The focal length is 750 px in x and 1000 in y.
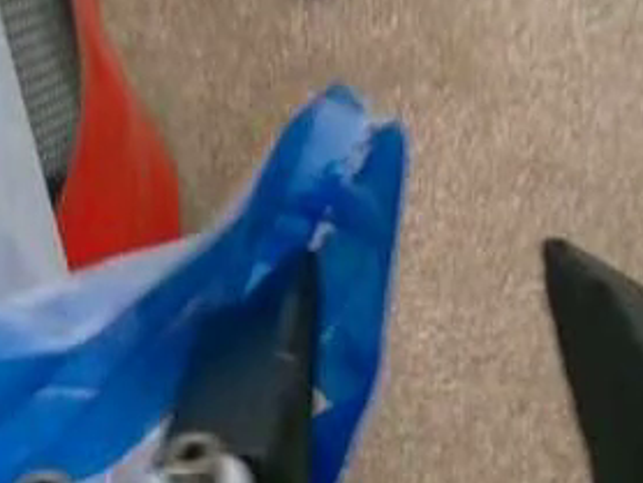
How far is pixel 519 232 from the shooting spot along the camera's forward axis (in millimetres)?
381

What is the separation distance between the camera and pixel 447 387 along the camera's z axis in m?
0.366

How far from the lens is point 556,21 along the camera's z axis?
0.406 metres

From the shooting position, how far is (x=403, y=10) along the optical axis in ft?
1.372

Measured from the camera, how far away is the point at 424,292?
1.245 ft

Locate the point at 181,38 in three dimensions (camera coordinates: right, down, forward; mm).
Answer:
(-77, -85, 430)

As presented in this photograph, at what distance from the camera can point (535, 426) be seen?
0.357m

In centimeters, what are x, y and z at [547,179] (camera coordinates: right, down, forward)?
(11.7, -2.4, 38.7)

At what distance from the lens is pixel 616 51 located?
0.398 metres

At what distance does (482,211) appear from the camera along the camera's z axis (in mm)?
387

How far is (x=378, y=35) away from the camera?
1.366 ft

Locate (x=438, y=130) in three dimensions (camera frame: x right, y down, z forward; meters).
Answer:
(0.063, -0.044, 0.399)

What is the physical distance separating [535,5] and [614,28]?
4.3 cm
